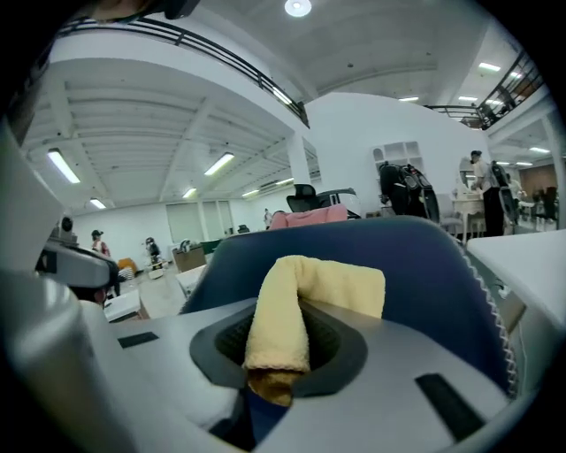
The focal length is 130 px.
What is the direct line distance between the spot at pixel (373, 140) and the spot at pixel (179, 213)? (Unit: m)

6.64

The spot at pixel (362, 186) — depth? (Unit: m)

2.37

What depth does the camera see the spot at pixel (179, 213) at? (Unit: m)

4.58

